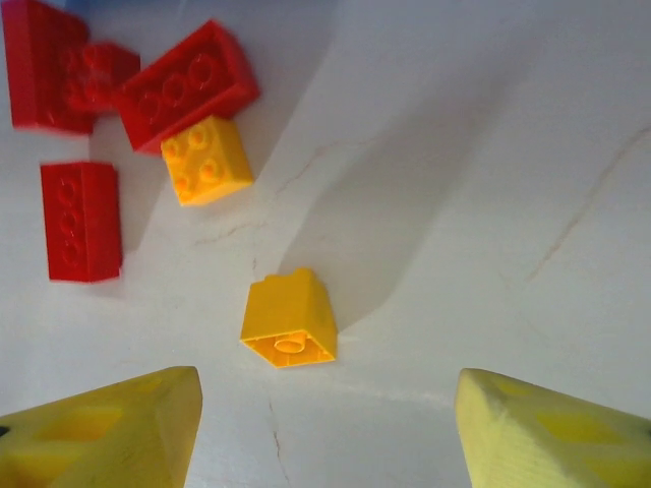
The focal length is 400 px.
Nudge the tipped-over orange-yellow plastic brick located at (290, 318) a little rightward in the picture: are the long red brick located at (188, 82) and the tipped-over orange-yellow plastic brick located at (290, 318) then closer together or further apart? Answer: further apart
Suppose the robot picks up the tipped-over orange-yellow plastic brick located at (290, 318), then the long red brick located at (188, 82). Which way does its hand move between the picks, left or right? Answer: left
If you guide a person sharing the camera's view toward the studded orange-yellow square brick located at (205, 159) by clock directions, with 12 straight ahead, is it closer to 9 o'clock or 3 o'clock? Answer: 9 o'clock
